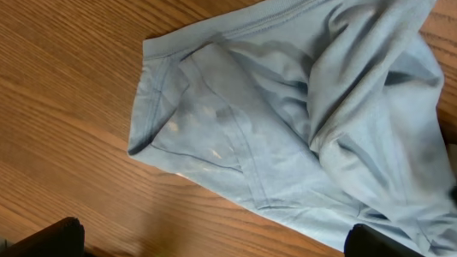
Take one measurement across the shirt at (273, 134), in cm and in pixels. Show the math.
True size: about 29.4 cm
Opposite edges: (129, 134), (441, 134)
Size in the image = 441 - 129 = 312 px
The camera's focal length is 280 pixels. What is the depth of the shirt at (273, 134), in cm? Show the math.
Distance = focal length * true size / size in the image = 280 * 29.4 / 312 = 26.4 cm
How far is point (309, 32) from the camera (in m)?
0.23
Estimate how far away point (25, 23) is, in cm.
26.2
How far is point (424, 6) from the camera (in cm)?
20.7
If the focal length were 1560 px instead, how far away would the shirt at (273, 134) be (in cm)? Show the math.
Distance = focal length * true size / size in the image = 1560 * 29.4 / 312 = 147.0 cm
